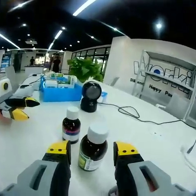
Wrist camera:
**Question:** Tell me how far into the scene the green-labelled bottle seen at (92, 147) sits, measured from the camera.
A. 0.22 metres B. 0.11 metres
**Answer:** B

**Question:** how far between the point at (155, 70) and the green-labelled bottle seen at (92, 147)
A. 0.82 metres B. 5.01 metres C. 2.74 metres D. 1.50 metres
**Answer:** C

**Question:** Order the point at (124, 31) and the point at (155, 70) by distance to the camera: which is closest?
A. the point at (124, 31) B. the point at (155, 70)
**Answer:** B

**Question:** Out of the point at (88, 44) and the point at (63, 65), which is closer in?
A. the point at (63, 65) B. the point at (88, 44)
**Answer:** B

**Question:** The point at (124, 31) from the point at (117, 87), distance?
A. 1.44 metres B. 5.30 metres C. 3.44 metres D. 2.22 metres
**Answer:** D

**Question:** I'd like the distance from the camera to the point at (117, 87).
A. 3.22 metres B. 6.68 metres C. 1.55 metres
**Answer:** A

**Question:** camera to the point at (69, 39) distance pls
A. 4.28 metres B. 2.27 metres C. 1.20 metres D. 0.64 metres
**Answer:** A

